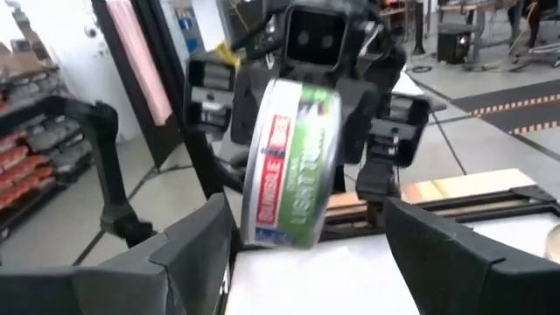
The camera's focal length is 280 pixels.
Give the depth of the spot at pixel column 26, row 66 relative to the camera. No need to be exact. Answer: 10 feet.
Please tell me whether the spot at pixel column 431, row 169 or the spot at pixel column 538, row 109 is farther from the camera. Answer: The spot at pixel column 538, row 109 sits farther back.
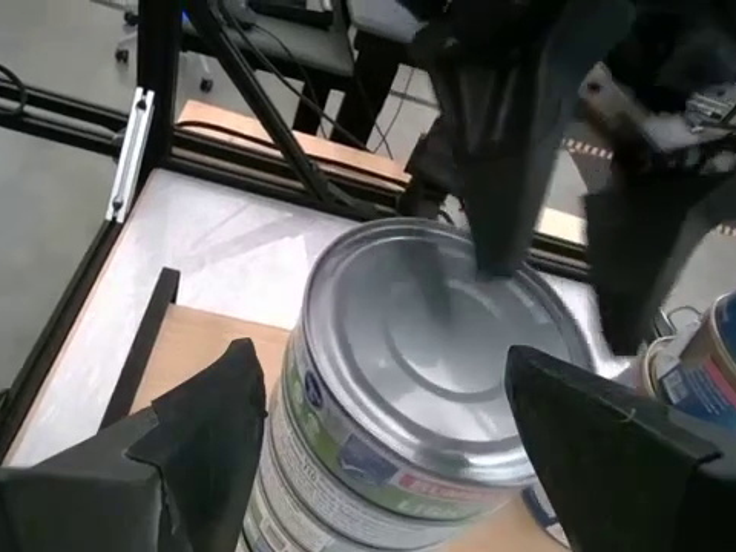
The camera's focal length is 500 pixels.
Give the depth of the spot at pixel column 34, row 86 relative to the camera. No need to be exact. Answer: 2 feet.
Please tell me whether the spot at pixel column 721, row 272 or the spot at pixel column 157, row 59 is farther from the camera. Answer: The spot at pixel column 721, row 272 sits farther back.
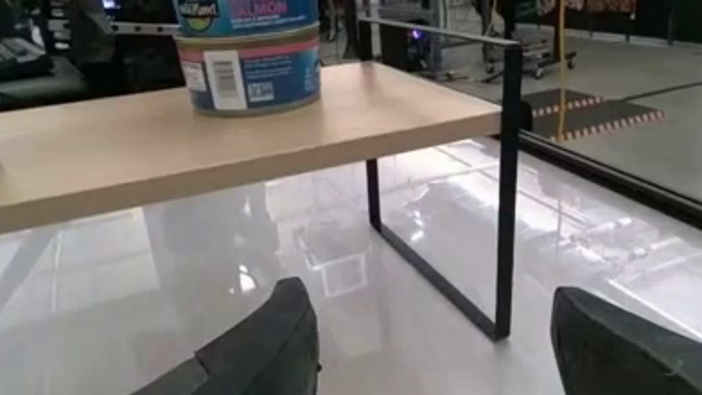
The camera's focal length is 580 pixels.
Give the depth of the spot at pixel column 158, row 51 relative to the camera. No need to be exact. Answer: 2 feet.
Please tell me whether the spot at pixel column 320, row 255 or the spot at pixel column 658, row 289 is farther from the camera. Answer: The spot at pixel column 320, row 255 sits farther back.
